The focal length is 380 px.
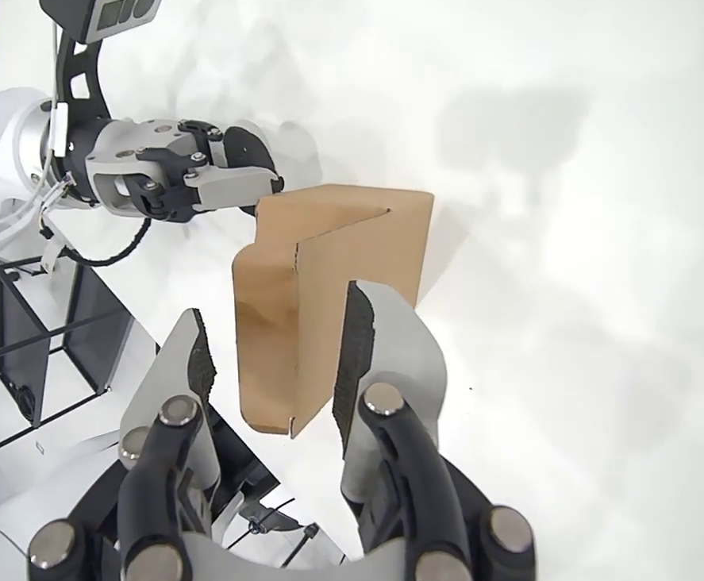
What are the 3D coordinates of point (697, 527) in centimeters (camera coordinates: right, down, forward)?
(22.5, 15.2, 23.8)

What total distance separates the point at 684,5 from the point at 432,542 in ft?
0.835

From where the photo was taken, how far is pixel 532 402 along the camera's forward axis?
0.265m

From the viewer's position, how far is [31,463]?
2.719 meters

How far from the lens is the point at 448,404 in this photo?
0.963 feet

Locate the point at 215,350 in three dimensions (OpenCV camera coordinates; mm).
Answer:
(-148, 63, 391)

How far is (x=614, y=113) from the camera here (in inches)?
8.03

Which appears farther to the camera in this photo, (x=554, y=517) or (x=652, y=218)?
(x=554, y=517)

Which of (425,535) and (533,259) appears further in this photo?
(533,259)

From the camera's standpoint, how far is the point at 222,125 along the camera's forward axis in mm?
306

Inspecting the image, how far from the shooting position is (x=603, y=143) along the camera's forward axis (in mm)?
209

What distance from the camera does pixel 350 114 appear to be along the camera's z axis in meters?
0.262

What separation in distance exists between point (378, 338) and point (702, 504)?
0.283 metres

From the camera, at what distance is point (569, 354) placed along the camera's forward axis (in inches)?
9.70

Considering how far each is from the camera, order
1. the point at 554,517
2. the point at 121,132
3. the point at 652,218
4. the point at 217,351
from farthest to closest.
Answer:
the point at 217,351
the point at 554,517
the point at 121,132
the point at 652,218

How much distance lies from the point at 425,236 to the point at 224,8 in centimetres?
22.5

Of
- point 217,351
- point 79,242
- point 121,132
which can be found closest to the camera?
point 121,132

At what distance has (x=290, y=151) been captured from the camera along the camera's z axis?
28.8 cm

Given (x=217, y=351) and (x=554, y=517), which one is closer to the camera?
(x=554, y=517)

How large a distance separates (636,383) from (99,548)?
0.278m

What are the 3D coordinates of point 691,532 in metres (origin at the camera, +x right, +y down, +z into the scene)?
(0.224, 0.157, 0.240)

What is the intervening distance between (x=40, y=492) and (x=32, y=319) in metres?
1.052

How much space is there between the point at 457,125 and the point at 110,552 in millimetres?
252
